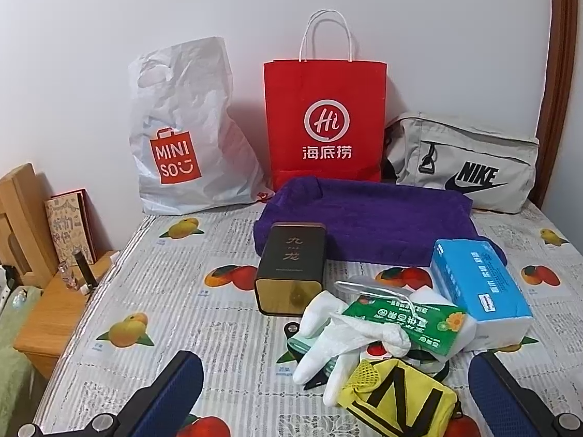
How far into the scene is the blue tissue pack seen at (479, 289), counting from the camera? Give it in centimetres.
Roughly 35 cm.
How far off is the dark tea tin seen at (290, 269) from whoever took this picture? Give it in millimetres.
It's about 363 mm away.
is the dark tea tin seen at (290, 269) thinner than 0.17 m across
Yes.
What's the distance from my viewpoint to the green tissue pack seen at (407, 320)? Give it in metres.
Around 0.31 m.
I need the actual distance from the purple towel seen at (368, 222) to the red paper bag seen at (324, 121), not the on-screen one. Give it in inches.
~8 in
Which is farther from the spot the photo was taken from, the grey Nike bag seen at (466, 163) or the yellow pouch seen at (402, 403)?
I'd go with the grey Nike bag.
